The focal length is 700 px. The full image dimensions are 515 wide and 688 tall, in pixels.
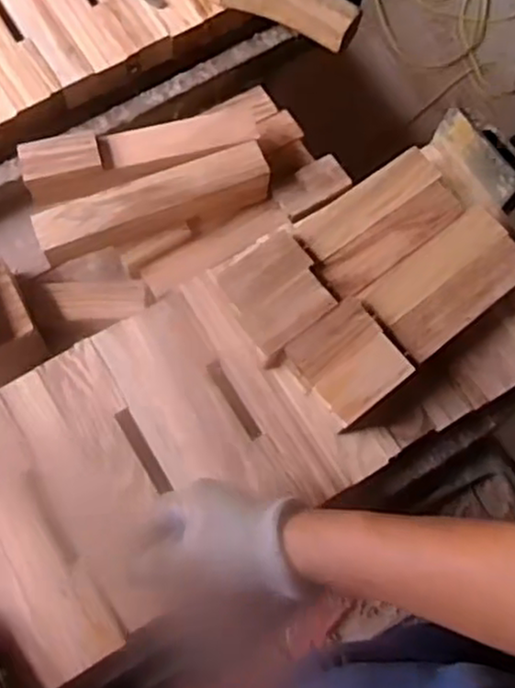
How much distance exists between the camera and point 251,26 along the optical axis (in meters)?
0.830

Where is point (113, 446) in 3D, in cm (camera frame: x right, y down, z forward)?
(-13.7, 9.6, 65.3)

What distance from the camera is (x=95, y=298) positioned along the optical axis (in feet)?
2.503

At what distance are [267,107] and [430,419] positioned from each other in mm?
412

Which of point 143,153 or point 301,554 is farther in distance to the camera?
point 143,153

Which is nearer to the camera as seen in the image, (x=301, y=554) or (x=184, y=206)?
(x=301, y=554)

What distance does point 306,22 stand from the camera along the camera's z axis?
0.773 meters

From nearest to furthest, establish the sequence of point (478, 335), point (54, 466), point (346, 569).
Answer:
1. point (346, 569)
2. point (54, 466)
3. point (478, 335)

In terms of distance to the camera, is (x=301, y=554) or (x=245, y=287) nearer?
(x=301, y=554)

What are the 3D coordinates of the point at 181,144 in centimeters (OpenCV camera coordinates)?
(-8.3, -21.4, 74.1)

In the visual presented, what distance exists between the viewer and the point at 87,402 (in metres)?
0.660

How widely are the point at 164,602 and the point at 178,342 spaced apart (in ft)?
0.787

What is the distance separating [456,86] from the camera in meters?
1.793

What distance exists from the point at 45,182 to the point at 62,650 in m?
0.449

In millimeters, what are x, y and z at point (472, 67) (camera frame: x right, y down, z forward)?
(533, -696, 1786)

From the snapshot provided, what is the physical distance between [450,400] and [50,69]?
556mm

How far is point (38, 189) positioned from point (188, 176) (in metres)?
0.159

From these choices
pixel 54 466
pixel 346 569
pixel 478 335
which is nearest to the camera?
pixel 346 569

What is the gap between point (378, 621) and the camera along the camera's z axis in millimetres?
713

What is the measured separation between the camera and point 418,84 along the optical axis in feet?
5.860

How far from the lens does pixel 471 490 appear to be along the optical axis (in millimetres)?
763

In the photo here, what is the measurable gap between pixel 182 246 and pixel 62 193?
14.3 centimetres

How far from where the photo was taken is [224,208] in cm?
76.8
